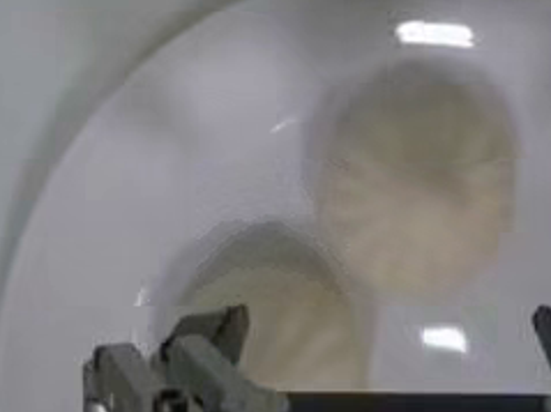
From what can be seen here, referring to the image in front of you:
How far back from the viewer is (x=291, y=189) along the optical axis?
1.025 feet

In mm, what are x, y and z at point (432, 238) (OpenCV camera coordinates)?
(66, 13, 316)

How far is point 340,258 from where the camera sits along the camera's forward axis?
1.036 feet

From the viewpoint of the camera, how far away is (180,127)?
30.0 cm

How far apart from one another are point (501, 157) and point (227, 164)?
0.375 feet

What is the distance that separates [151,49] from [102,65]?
2.0 cm

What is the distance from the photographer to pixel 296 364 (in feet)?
0.894

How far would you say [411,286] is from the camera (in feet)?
1.039

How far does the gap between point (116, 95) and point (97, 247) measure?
0.192ft

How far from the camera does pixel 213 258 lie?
31.2 centimetres

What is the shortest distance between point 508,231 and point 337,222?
0.239 feet

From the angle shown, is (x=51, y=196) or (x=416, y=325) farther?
(x=416, y=325)

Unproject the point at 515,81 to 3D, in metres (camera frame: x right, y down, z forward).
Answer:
(0.100, -0.051, 0.306)

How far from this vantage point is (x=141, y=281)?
309 millimetres

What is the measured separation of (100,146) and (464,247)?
5.97 inches

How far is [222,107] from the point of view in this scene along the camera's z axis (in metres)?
0.302

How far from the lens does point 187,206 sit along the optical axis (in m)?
0.308

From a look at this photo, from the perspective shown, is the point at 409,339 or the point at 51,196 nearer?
the point at 51,196

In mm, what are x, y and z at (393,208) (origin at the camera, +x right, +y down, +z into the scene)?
(49, 1, 315)

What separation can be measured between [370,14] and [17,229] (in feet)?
0.537
